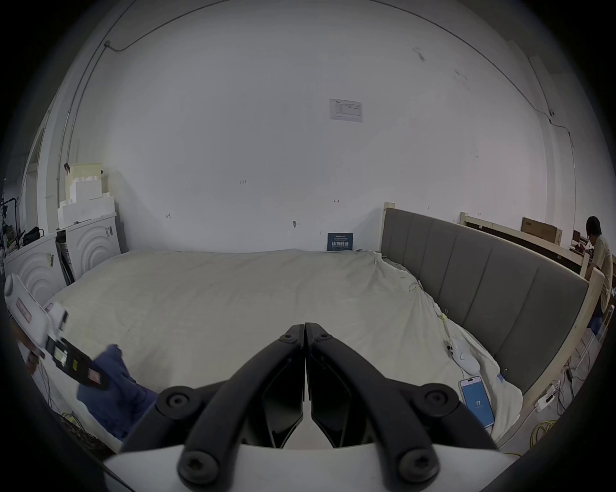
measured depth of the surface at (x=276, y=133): 1017 millimeters
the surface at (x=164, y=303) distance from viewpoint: 530 millimeters
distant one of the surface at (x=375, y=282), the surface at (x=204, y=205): The surface at (x=204, y=205)
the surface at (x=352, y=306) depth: 598 millimeters
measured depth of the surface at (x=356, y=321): 520 millimeters
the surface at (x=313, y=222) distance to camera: 1202 millimeters
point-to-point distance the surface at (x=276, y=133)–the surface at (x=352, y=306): 1088 millimeters
